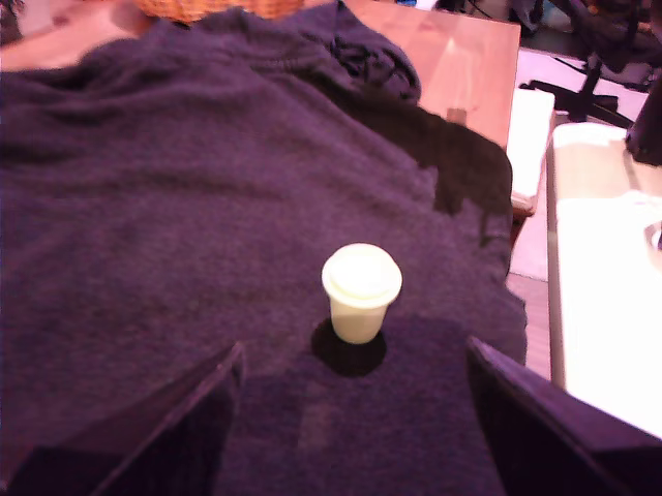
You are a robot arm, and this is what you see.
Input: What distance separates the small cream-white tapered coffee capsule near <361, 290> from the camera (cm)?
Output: 20.5 centimetres
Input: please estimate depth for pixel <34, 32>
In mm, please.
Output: 498 millimetres
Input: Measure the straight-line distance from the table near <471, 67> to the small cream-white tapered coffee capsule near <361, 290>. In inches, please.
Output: 16.6 inches
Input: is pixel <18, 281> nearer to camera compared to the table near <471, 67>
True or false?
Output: True
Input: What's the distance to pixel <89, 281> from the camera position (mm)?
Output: 248 millimetres
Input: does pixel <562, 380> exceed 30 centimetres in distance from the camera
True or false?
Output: False
